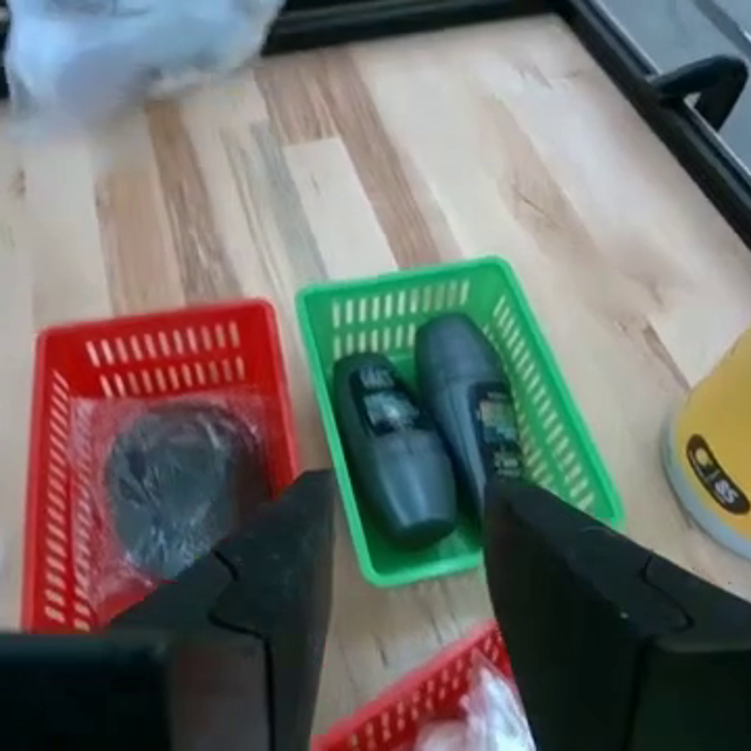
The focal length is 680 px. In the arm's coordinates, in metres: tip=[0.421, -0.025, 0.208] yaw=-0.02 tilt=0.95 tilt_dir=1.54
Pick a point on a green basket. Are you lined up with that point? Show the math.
Green basket: at (564, 397)
Where the gripper would land if lowered straight down: (357, 704)
Error right in the picture ≈ 0.094 m
Error up in the picture ≈ 0.121 m
Picture right, in the arm's axes = (cos(yaw), sin(yaw)) = (cos(-0.02), sin(-0.02)) = (1.000, -0.020)
Picture up, in the arm's axes = (-sin(yaw), cos(yaw)) = (0.020, 1.000)
Move = error right × picture right + error up × picture up = 0.094 × (1.000, -0.020) + 0.121 × (0.020, 1.000) = (0.096, 0.119) m
Target = tip + move = (0.421, -0.025) + (0.096, 0.119) = (0.517, 0.094) m
Distance to move = √(0.096² + 0.119²) = 0.153 m
Lined up (within 0.02 m)? 0.153 ≥ 0.02, so no
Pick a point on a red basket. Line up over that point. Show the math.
Red basket: at (74, 357)
Where the gripper would land if lowered straight down: (357, 704)
Error right in the picture ≈ -0.140 m
Error up in the picture ≈ 0.147 m
Picture right, in the arm's axes = (cos(yaw), sin(yaw)) = (cos(-0.02), sin(-0.02)) = (1.000, -0.020)
Picture up, in the arm's axes = (-sin(yaw), cos(yaw)) = (0.020, 1.000)
Move = error right × picture right + error up × picture up = -0.140 × (1.000, -0.020) + 0.147 × (0.020, 1.000) = (-0.137, 0.150) m
Target = tip + move = (0.421, -0.025) + (-0.137, 0.150) = (0.284, 0.125) m
Distance to move = √((-0.137)² + 0.150²) = 0.203 m
Lined up to begin with (within 0.02 m)? 0.203 ≥ 0.02, so no
